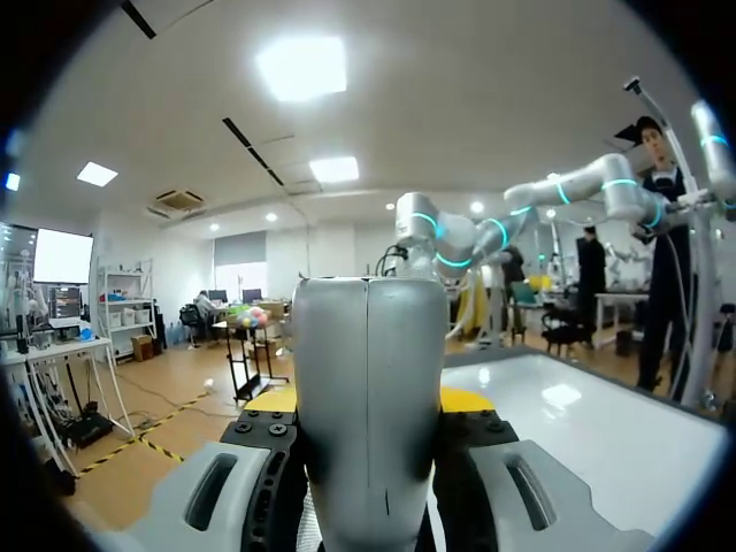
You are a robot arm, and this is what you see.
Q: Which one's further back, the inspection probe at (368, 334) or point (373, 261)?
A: point (373, 261)
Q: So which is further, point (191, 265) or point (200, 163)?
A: point (191, 265)
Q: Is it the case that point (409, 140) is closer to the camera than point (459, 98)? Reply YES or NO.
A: NO
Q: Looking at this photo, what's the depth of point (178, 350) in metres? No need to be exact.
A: 3.3 m
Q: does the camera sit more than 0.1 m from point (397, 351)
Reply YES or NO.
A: NO
